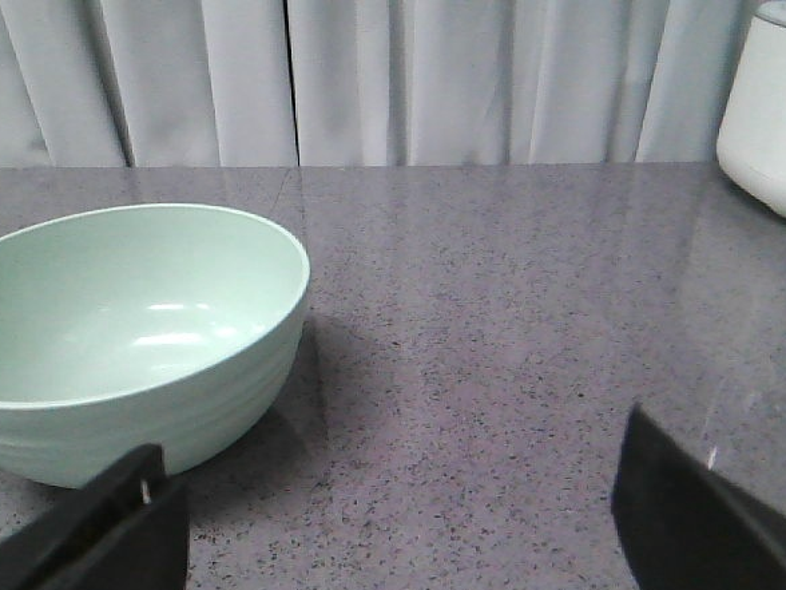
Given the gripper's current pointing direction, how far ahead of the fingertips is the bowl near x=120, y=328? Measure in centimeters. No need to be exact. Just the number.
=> 30
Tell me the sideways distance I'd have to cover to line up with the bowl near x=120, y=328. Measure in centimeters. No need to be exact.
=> 17 to the left
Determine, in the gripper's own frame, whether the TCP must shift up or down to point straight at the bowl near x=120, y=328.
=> down
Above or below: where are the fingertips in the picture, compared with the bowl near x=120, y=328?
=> below
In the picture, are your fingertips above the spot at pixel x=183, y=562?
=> yes
